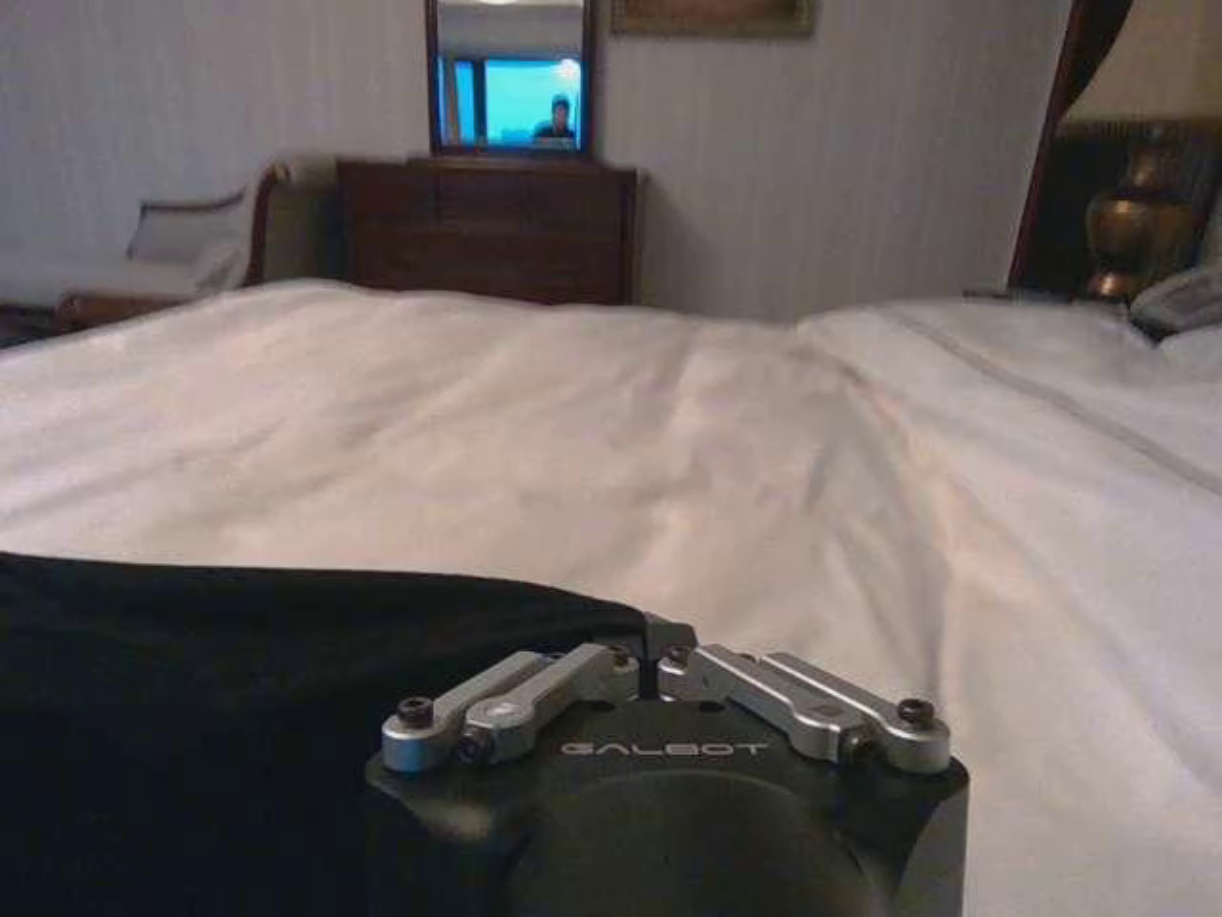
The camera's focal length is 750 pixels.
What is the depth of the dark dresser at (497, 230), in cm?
293.3
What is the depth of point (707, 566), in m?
0.517
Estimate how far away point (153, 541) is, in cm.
50.5
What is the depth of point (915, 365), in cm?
85.6
